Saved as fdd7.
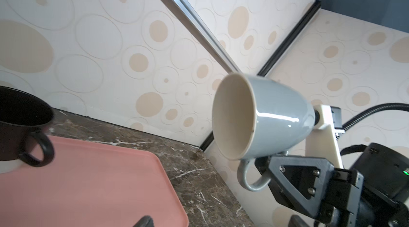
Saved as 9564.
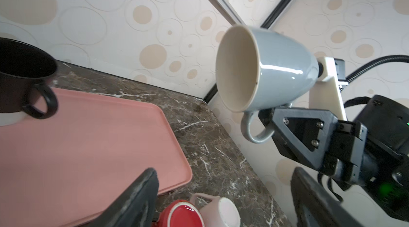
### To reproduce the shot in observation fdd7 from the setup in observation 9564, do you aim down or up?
Up

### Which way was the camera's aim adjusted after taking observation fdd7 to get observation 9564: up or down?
Down

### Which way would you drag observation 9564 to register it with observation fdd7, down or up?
Down

